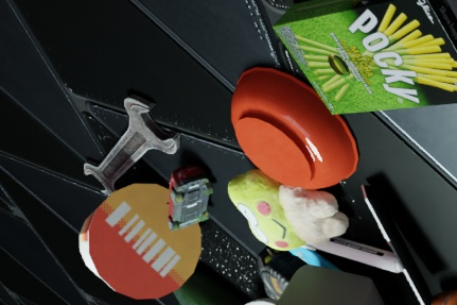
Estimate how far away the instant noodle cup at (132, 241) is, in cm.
110.2
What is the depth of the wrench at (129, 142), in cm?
105.1
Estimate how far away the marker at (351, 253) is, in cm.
90.2
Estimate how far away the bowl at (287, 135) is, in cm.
79.8
